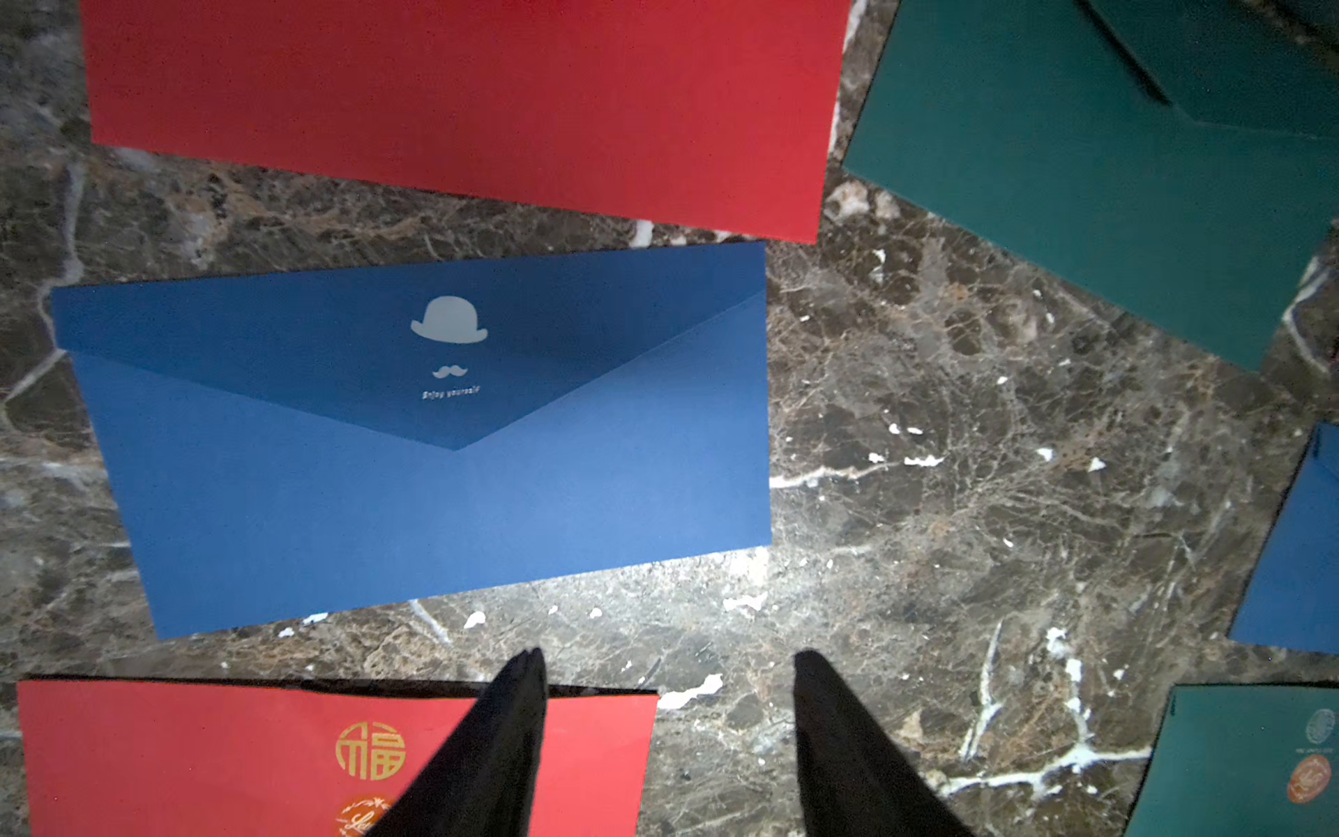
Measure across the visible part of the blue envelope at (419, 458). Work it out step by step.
Physical span ≈ 11.0 cm
Edges: (407, 265), (429, 595)
Apparent span = sqrt((429 - 407)^2 + (595 - 265)^2) = 331 px
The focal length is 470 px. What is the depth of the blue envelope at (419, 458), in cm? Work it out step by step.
Depth = focal length * physical span / apparent span = 470 * 11.0 / 331 = 15.6 cm
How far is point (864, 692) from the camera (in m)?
0.214
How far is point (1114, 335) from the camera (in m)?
0.198
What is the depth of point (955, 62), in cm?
16.5
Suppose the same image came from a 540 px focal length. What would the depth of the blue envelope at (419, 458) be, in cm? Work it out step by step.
Depth = focal length * physical span / apparent span = 540 * 11.0 / 331 = 17.9 cm
